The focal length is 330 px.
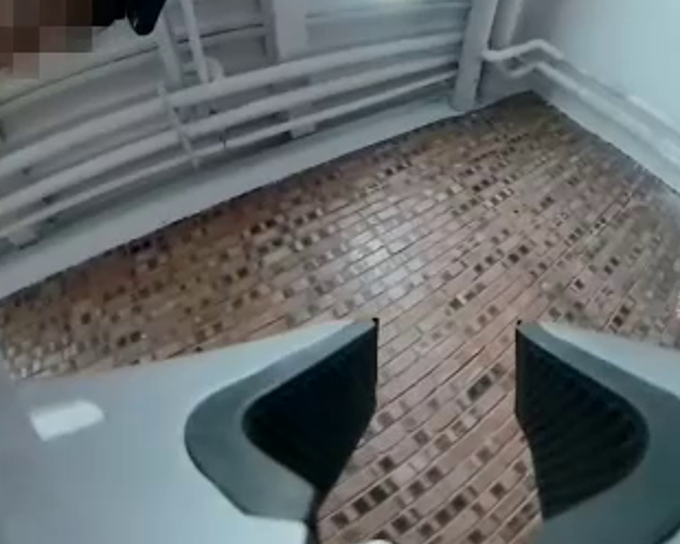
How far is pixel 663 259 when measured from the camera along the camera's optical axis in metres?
1.30

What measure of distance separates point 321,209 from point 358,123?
73.6 cm

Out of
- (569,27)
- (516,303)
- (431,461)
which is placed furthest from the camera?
(569,27)

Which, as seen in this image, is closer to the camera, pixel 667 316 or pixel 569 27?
pixel 667 316

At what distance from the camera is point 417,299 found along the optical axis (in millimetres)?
1433

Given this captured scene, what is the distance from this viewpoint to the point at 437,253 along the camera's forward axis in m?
1.52

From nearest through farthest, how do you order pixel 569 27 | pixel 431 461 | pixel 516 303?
pixel 431 461
pixel 516 303
pixel 569 27

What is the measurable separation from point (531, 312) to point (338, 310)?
0.82 m

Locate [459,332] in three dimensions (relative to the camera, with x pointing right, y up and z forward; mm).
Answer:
(468, -263, 1338)

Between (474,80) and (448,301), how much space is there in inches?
61.21

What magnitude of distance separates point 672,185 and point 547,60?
1338mm

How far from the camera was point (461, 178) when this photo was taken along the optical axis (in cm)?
174.5

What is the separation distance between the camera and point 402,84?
185.7 cm

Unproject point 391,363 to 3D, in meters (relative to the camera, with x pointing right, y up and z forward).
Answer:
(0.184, -0.352, 1.320)

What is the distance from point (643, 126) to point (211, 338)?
2.59 m

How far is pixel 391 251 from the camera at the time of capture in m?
1.56

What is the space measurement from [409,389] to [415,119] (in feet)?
5.44

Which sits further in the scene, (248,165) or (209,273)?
(248,165)

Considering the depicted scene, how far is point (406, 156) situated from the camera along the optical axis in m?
1.86

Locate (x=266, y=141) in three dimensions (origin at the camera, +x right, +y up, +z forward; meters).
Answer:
(-0.490, 0.779, 2.031)

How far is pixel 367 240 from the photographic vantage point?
160.2cm

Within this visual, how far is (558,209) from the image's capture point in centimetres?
156.2
